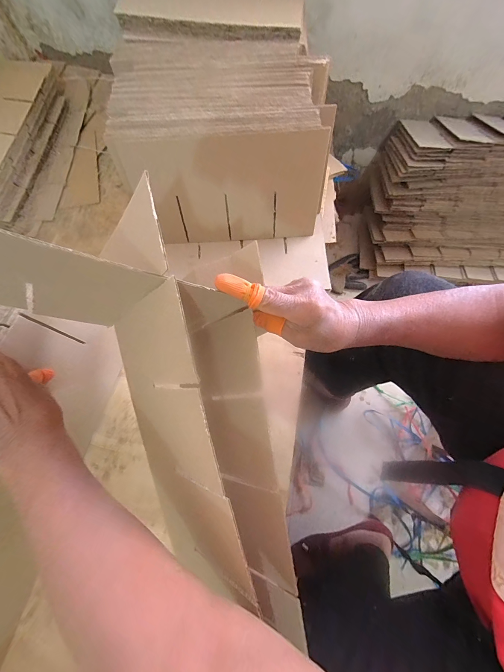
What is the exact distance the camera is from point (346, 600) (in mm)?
487

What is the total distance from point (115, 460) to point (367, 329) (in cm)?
41.0

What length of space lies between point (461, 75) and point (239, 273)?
823 mm

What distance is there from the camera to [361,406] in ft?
2.54

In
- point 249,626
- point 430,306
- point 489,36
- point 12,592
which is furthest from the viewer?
point 489,36

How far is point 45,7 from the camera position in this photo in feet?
1.92

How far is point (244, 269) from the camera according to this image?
0.31m

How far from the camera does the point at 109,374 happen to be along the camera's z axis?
1.469 ft

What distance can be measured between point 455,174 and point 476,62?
0.25 m

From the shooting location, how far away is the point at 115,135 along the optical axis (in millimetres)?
406

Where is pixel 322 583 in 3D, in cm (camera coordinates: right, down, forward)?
(13.4, 47.5, 53.7)

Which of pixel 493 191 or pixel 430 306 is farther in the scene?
pixel 493 191

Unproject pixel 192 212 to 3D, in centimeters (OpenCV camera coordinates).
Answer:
(-10.6, -21.9, 49.7)

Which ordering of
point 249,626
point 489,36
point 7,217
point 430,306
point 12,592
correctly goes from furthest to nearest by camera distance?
point 489,36
point 7,217
point 12,592
point 430,306
point 249,626

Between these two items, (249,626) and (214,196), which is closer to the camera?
(249,626)

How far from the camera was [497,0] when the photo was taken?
1.842ft

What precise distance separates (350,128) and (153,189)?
0.64m

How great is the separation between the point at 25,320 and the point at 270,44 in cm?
56.5

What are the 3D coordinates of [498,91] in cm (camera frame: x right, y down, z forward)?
(59.6, -59.2, 67.9)

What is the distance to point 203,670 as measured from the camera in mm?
158

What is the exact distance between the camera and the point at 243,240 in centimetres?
54.9

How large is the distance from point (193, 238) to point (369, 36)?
22.30 inches

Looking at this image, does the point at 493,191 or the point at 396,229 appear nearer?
the point at 493,191
